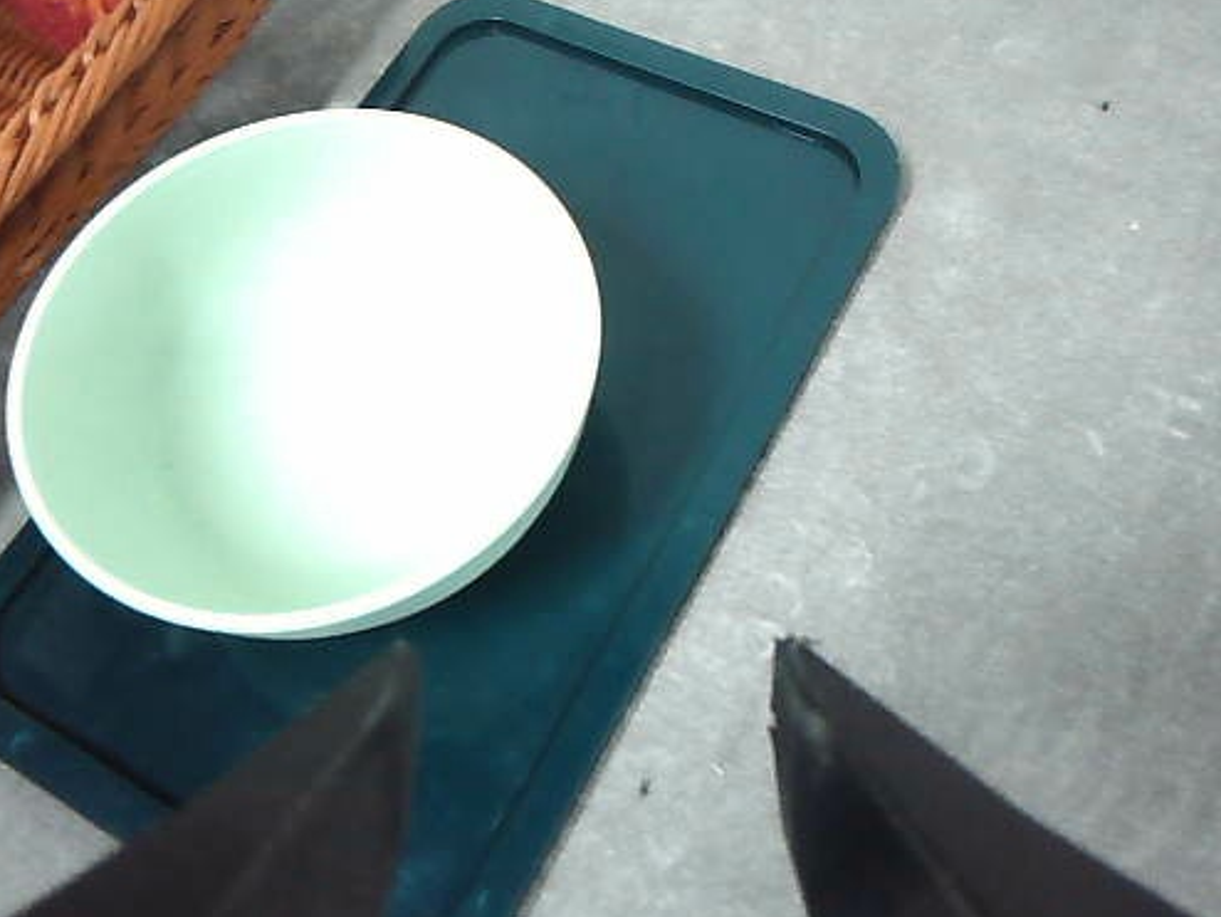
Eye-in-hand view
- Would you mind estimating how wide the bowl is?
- around 131 millimeters
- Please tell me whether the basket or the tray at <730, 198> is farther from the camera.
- the tray
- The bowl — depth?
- around 301 millimeters
